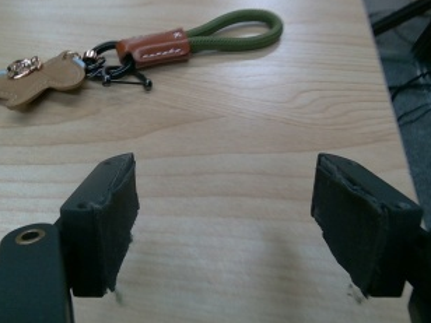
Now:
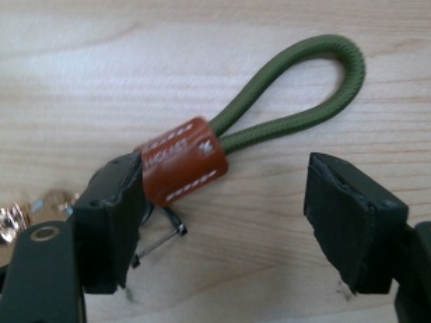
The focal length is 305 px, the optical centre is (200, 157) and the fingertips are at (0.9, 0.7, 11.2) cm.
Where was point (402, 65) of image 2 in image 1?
[306, 28]
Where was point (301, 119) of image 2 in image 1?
[245, 42]
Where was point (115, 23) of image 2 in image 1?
[137, 0]
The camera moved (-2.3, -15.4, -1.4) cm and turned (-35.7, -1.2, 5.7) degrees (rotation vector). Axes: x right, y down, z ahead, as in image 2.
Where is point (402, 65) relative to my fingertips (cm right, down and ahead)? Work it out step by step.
In image 1: (306, 28)
Lens distortion: small
Without the rotation = (306, 28) rotated by (35.7, 1.2, -5.7) degrees = (363, -374)
Disparity in y = -374 - 65 = -439 px
Pixels from centre = -374 - 157 = -531 px
Depth = (focal length * move down - pixels from centre * move ahead) / disparity = (305 * (-15.4) - (-531) * (-1.4)) / (-439) = (-4697 - 743.4) / (-439) = -5440.4 / (-439) = 12.4 cm
Right of the camera = (x - centre x) * depth / focal length = (402 - 200) * 12.4 / 305 = 8.2 cm
Down from the camera = (y - centre y) * depth / focal length = (65 - 157) * 12.4 / 305 = -3.7 cm
Offset = (right, down, depth) - fingertips = (8.2, -3.7, 12.4) - (0.9, 0.7, 11.2) = (7.3, -4.4, 1.2) cm
Between the fingers? no
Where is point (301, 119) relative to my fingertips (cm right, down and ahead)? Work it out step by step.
In image 1: (245, 42)
Lens distortion: small
Without the rotation = (245, 42) rotated by (35.7, 1.2, -5.7) degrees = (252, -312)
Disparity in y = -312 - 119 = -431 px
Pixels from centre = -312 - 157 = -469 px
Depth = (focal length * move down - pixels from centre * move ahead) / disparity = (305 * (-15.4) - (-469) * (-1.4)) / (-431) = (-4697 - 656.6) / (-431) = -5353.6 / (-431) = 12.4 cm
Right of the camera = (x - centre x) * depth / focal length = (301 - 200) * 12.4 / 305 = 4.1 cm
Down from the camera = (y - centre y) * depth / focal length = (119 - 157) * 12.4 / 305 = -1.5 cm
Offset = (right, down, depth) - fingertips = (4.1, -1.5, 12.4) - (0.9, 0.7, 11.2) = (3.2, -2.2, 1.2) cm
Between the fingers? no
